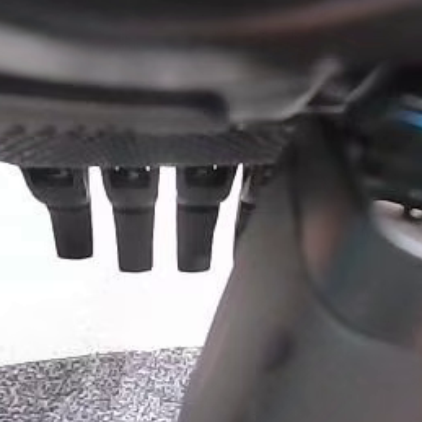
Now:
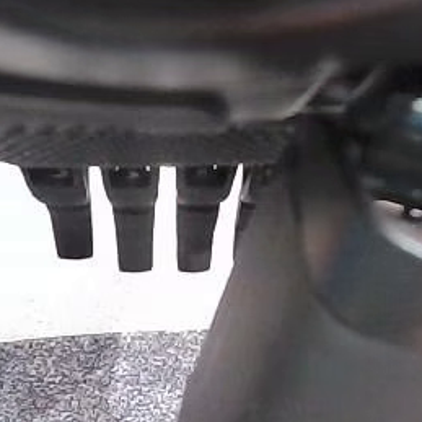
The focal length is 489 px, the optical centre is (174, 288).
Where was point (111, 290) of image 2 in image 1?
[77, 311]
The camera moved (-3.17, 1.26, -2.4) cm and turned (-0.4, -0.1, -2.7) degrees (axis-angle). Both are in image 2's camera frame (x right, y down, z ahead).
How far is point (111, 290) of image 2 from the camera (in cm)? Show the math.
Match in image 1: (77, 311)
Lens distortion: small
Corrected for the turn = (77, 311) rotated by (0.4, 0.1, 2.7) degrees = (77, 303)
Shift in x = 77 - 111 = -34 px
Pixels from centre = 77 - 174 = -97 px
Depth = (focal length · move right - pixels from centre · move ahead) / shift = (489 · (-3.17) - (-97) · (-2.4)) / (-34) = (-1550.13 - 232.8) / (-34) = -1782.93 / (-34) = 52.4 cm
